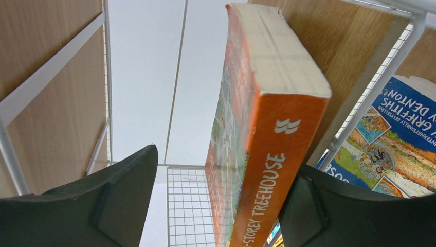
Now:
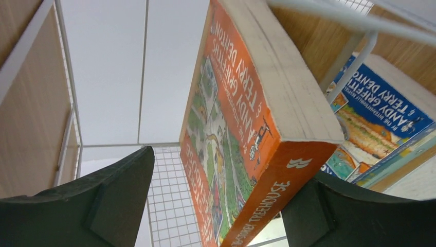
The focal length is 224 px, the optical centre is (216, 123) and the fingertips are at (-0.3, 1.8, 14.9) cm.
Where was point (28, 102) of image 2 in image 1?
[67, 99]
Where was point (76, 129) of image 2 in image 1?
[108, 144]
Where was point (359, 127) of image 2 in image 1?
[407, 155]
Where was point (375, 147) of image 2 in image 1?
[430, 178]
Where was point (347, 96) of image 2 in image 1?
[390, 120]
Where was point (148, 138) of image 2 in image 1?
[175, 159]
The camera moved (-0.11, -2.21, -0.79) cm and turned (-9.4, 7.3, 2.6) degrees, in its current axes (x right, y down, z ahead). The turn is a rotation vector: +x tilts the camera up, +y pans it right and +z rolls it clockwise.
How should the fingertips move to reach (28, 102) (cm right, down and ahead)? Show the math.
Match in image 1: (67, 99)
Lens distortion: small
Without the rotation = (67, 99) rotated by (9.4, -7.3, -2.6) degrees = (14, 65)
Shift in y = 65 - 102 = -37 px
Pixels from centre = 65 - 123 = -58 px
Depth = (focal length · move down - pixels from centre · move ahead) / shift = (224 · (-2.21) - (-58) · (-0.79)) / (-37) = (-495.04 - 45.82) / (-37) = -540.86 / (-37) = 14.6 cm
Right of the camera = (x - centre x) · depth / focal length = (28 - 216) · 14.6 / 224 = -12.3 cm
Down from the camera = (y - centre y) · depth / focal length = (102 - 123) · 14.6 / 224 = -1.4 cm
Offset = (right, down, depth) - fingertips = (-12.3, -1.4, 14.6) - (-0.3, 1.8, 14.9) = (-12.0, -3.2, -0.3) cm
If I closed now, would that point be between the fingertips? no
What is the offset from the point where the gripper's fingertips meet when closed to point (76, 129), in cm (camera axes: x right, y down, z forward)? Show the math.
Match in image 1: (108, 144)
Lens distortion: small
Without the rotation = (108, 144) rotated by (9.4, -7.3, -2.6) degrees = (71, 113)
Shift in y = 113 - 129 = -16 px
Pixels from centre = 113 - 123 = -10 px
Depth = (focal length · move down - pixels from centre · move ahead) / shift = (224 · (-2.21) - (-10) · (-0.79)) / (-16) = (-495.04 - 7.9) / (-16) = -502.94 / (-16) = 31.4 cm
Right of the camera ≈ -19.9 cm
Down from the camera ≈ 1.0 cm
Offset = (right, down, depth) - fingertips = (-19.9, 1.0, 31.4) - (-0.3, 1.8, 14.9) = (-19.6, -0.8, 16.5) cm
If I closed now, would that point be between the fingertips? no
